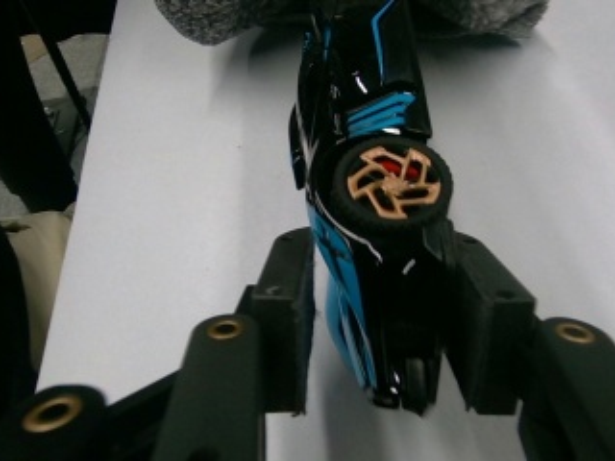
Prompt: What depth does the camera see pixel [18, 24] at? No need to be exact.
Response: 352 millimeters.

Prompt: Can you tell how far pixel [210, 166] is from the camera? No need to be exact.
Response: 177 millimeters.

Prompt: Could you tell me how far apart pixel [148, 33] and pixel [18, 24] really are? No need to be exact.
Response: 194 millimeters.

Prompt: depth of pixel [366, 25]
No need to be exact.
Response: 90 millimeters.

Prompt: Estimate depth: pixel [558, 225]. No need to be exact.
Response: 143 millimeters.

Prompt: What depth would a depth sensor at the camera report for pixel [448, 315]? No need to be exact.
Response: 77 millimeters.

